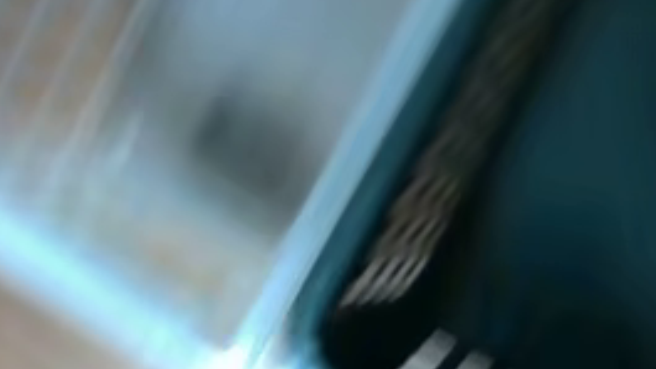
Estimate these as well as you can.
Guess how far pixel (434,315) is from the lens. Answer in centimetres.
26.3 cm
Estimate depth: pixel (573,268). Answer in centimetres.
25.0 cm
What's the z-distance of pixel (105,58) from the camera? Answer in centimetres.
30.4 cm
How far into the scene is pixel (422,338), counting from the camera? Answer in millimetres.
258 mm
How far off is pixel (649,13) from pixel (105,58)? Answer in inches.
7.5 in
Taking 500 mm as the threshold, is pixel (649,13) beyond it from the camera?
nope
